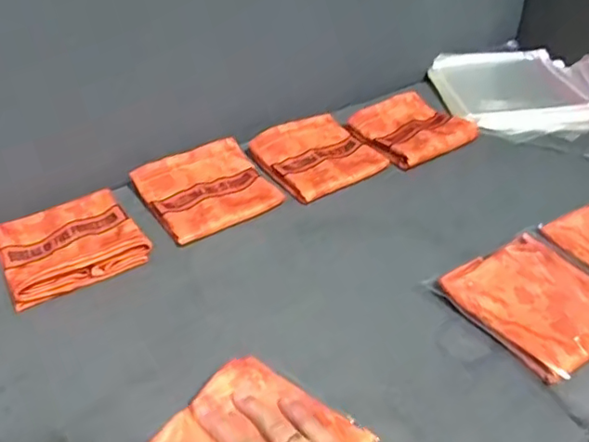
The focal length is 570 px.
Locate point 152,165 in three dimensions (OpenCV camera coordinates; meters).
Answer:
(-0.154, -0.060, 0.618)

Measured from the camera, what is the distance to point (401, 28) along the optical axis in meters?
1.09

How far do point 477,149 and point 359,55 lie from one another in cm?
53.1

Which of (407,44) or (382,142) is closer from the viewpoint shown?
(382,142)

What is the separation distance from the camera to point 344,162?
65.8 cm

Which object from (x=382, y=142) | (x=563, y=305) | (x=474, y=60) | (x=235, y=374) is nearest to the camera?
(x=235, y=374)

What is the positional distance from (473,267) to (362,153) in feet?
0.73

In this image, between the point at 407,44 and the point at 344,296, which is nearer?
the point at 344,296

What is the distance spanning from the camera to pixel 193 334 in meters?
0.48

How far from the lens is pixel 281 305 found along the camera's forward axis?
498 mm

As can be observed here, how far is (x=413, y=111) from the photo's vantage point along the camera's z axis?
2.457ft

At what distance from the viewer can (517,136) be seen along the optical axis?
722 mm

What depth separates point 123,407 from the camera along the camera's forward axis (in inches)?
16.85

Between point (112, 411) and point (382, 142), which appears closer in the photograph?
point (112, 411)

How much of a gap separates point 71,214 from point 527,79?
26.46 inches

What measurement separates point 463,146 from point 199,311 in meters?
0.39

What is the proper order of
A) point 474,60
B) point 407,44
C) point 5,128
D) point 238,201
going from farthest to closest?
1. point 407,44
2. point 474,60
3. point 5,128
4. point 238,201

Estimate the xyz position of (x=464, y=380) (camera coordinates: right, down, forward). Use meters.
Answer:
(0.130, 0.122, 0.436)

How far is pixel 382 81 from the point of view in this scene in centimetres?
116.7

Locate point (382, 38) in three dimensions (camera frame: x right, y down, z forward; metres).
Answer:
(0.174, -0.362, 1.124)

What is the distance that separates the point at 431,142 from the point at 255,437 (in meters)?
0.42

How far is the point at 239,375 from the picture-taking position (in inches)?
16.44

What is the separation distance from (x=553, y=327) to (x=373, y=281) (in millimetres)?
153
